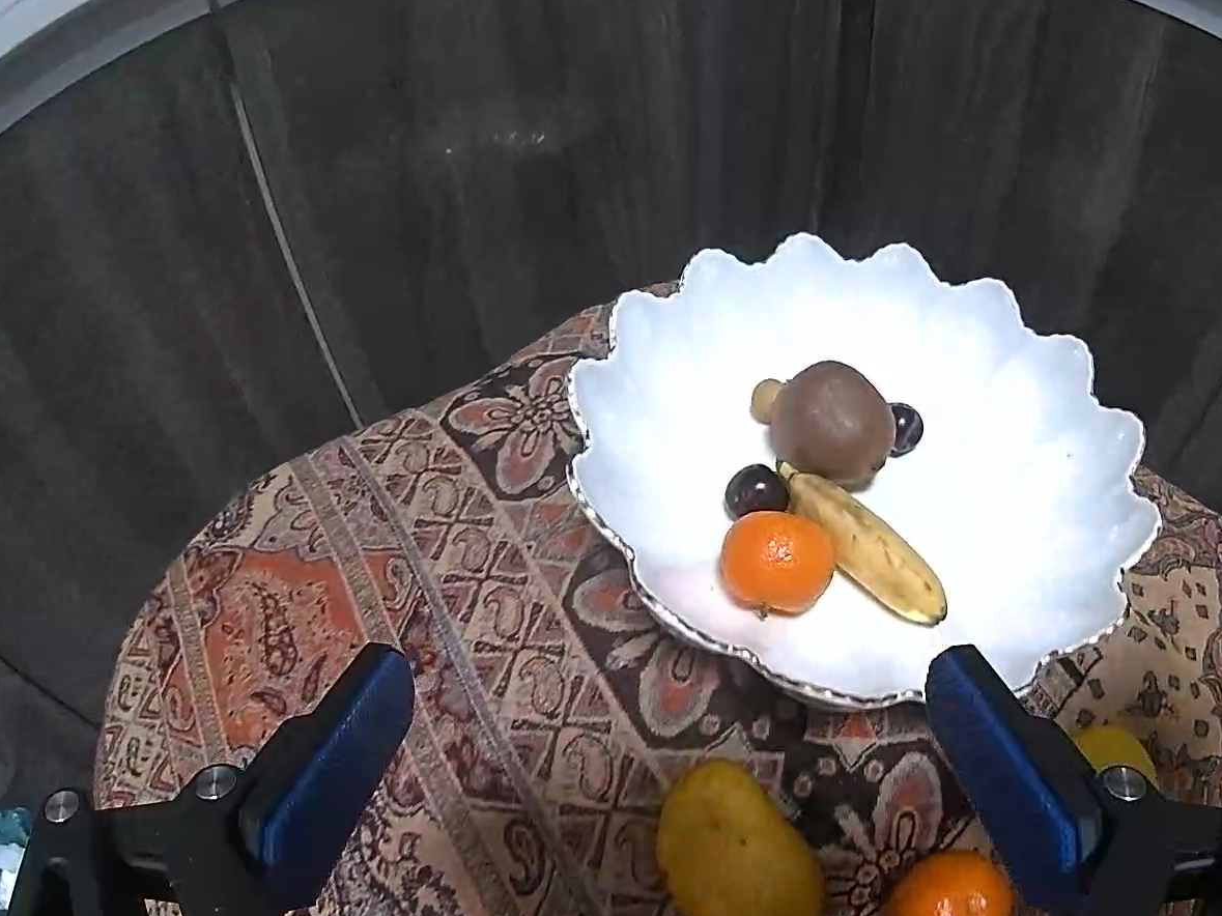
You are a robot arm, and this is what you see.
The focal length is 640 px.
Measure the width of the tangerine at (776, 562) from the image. Roughly 4.7cm
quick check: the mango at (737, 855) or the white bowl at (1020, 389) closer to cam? The mango
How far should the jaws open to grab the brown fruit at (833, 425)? Roughly 6.1cm
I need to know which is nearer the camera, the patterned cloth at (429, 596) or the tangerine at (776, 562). The tangerine
